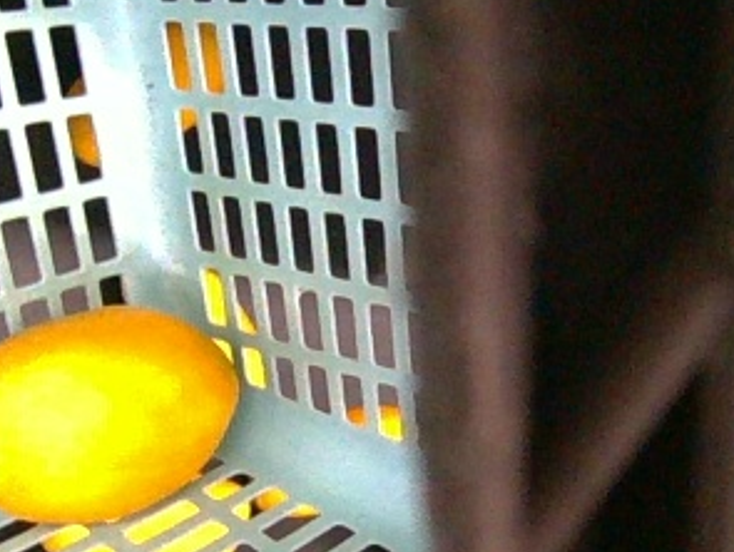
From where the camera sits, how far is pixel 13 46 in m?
0.32

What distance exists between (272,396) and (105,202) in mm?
86

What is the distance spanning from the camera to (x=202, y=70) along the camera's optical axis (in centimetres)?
32.0

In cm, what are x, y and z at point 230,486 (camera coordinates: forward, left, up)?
(34.7, 4.6, -7.2)

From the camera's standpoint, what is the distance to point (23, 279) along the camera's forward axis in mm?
342

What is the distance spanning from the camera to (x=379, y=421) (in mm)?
313

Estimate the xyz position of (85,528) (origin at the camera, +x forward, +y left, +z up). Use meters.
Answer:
(0.331, 0.089, -0.081)

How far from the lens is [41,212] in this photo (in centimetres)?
34.1

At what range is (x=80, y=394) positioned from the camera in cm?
30.9

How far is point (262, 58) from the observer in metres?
0.30

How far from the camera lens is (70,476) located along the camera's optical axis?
308mm

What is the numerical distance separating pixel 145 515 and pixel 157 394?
45 mm

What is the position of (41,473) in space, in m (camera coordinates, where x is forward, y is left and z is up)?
(0.307, 0.095, -0.059)

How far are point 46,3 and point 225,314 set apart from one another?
0.11 meters

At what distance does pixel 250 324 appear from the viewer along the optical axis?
341 mm

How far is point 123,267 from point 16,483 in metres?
0.09
